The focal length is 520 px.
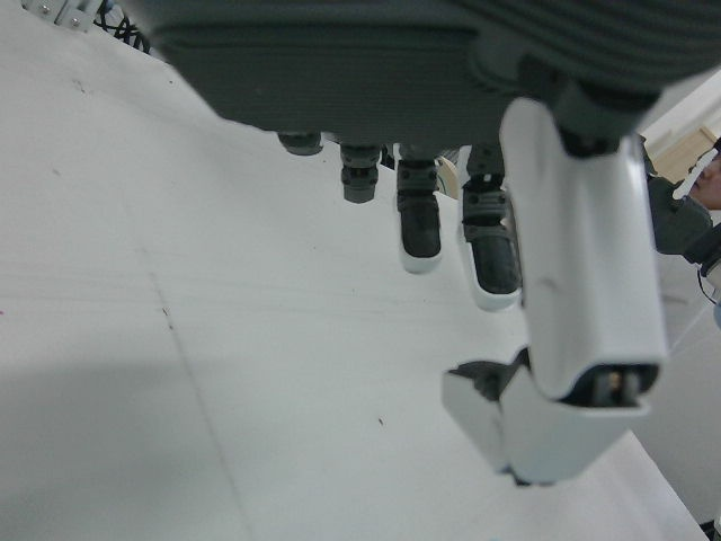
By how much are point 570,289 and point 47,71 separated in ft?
1.87

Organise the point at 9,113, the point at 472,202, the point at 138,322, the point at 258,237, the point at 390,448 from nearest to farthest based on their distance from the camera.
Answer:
the point at 472,202, the point at 138,322, the point at 9,113, the point at 390,448, the point at 258,237

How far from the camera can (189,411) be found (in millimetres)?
374

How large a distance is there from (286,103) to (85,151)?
45.3 cm

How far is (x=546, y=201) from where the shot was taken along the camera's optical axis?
83 millimetres

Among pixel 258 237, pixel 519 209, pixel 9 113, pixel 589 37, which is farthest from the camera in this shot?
pixel 258 237

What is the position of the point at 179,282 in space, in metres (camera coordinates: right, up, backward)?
(-0.158, -0.012, -0.451)

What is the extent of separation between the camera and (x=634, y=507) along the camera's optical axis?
3.116ft

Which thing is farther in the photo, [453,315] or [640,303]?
[453,315]

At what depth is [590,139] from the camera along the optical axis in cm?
7.6

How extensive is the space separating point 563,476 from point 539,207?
1.93 inches

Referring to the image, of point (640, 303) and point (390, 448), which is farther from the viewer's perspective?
point (390, 448)

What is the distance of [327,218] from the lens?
0.76m

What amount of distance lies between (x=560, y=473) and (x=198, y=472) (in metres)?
0.31

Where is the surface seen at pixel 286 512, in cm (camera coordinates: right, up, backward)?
(-5.5, -17.8, -38.1)

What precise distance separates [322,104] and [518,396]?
0.06 metres

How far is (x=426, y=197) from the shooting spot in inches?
8.65

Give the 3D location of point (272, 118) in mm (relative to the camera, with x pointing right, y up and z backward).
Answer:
(-16, 26, -92)

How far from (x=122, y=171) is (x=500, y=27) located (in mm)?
490

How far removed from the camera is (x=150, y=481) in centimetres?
32.1

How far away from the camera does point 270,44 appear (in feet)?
0.25

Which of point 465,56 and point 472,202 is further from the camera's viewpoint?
point 472,202

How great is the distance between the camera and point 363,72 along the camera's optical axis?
8.1 cm
